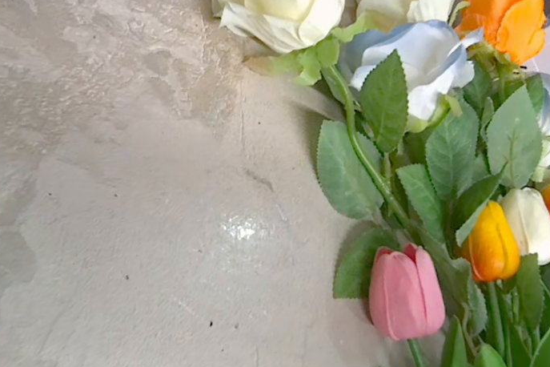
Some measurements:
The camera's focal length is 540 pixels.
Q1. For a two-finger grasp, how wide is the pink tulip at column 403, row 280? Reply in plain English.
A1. A grasp on the pink tulip at column 403, row 280 requires a jaw opening of about 3 cm.

